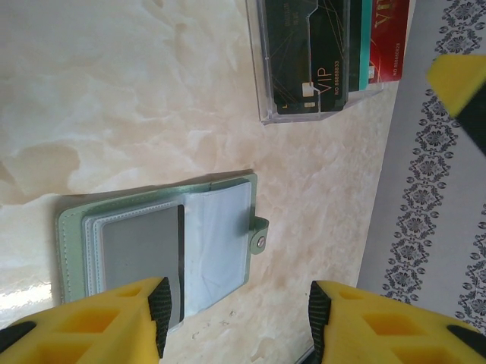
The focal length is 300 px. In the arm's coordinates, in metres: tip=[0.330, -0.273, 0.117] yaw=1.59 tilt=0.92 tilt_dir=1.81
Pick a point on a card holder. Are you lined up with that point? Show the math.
Card holder: pixel (76, 227)
Going straight down, the gripper lands at: (97, 222)
Error right in the image ≈ -0.008 m
Error up in the image ≈ -0.001 m
Image right, in the arm's axes = (cos(yaw), sin(yaw)) = (cos(1.59), sin(1.59)) = (-0.019, 1.000)
Image up, in the arm's axes = (-sin(yaw), cos(yaw)) = (-1.000, -0.019)
Move = error right × image right + error up × image up = -0.008 × (-0.019, 1.000) + (-0.001) × (-1.000, -0.019) = (0.001, -0.008) m
Goal = tip + move = (0.330, -0.273) + (0.001, -0.008) = (0.331, -0.281) m
Length of the move = √(0.001² + (-0.008)²) = 0.008 m
Lined up (within 0.02 m)? 0.008 < 0.02, so yes
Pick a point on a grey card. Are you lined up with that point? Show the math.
Grey card: pixel (140, 250)
Going straight down, the gripper lands at: (97, 222)
Error right in the image ≈ 0.021 m
Error up in the image ≈ -0.023 m
Image right, in the arm's axes = (cos(yaw), sin(yaw)) = (cos(1.59), sin(1.59)) = (-0.019, 1.000)
Image up, in the arm's axes = (-sin(yaw), cos(yaw)) = (-1.000, -0.019)
Move = error right × image right + error up × image up = 0.021 × (-0.019, 1.000) + (-0.023) × (-1.000, -0.019) = (0.023, 0.021) m
Goal = tip + move = (0.330, -0.273) + (0.023, 0.021) = (0.353, -0.252) m
Length of the move = √(0.023² + 0.021²) = 0.031 m
Lined up (within 0.02 m)? 0.031 ≥ 0.02, so no
